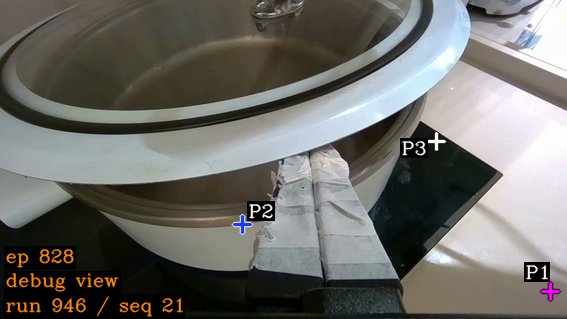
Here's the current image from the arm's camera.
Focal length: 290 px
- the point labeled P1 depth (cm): 23.3
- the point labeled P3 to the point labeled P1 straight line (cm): 17.0
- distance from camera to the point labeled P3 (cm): 33.6
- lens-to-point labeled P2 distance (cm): 16.3
